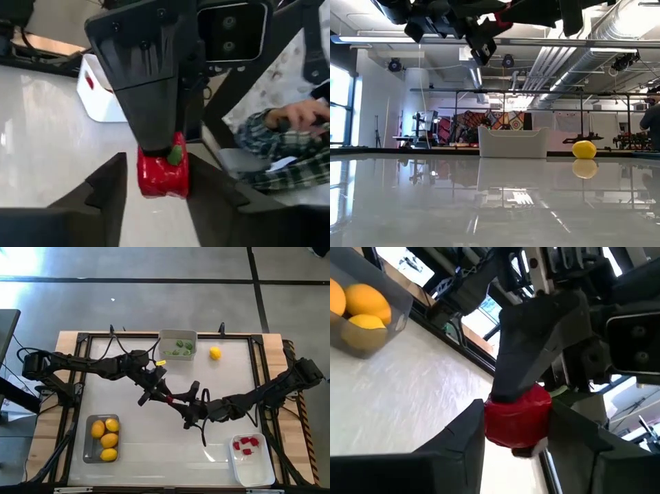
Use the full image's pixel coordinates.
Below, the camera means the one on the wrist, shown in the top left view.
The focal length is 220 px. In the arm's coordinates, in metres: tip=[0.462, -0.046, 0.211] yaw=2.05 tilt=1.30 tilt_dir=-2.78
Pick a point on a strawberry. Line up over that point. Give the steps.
Strawberry: pixel (162, 174)
Where the gripper would land: (156, 164)
Error right in the picture ≈ -0.003 m
Error up in the picture ≈ -0.014 m
Picture right, in the arm's axes = (cos(yaw), sin(yaw)) = (cos(2.05), sin(2.05)) = (-0.461, 0.887)
Picture up, in the arm's axes = (-sin(yaw), cos(yaw)) = (-0.887, -0.461)
Move = error right × picture right + error up × picture up = -0.003 × (-0.461, 0.887) + (-0.014) × (-0.887, -0.461) = (0.014, 0.004) m
Goal = tip + move = (0.462, -0.046) + (0.014, 0.004) = (0.476, -0.042) m
Length of the move = √(0.014² + 0.004²) = 0.015 m
Already lined up (within 0.02 m)? 0.015 < 0.02, so yes
